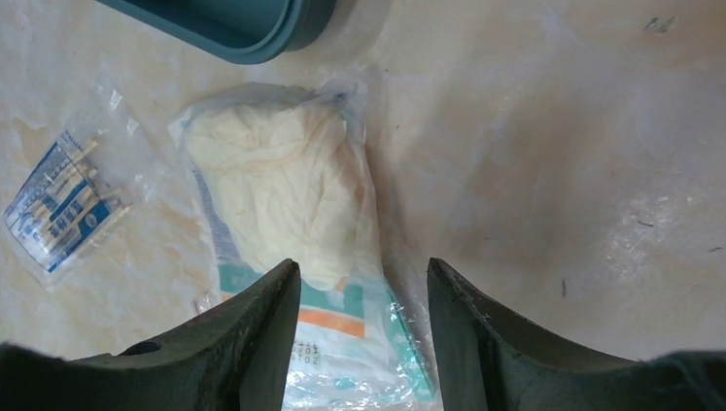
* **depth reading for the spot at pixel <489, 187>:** 14.1 cm
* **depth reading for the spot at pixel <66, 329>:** 28.8 cm
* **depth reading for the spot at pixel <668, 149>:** 11.7 cm
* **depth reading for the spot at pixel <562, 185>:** 13.2 cm
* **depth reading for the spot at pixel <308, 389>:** 20.0 cm
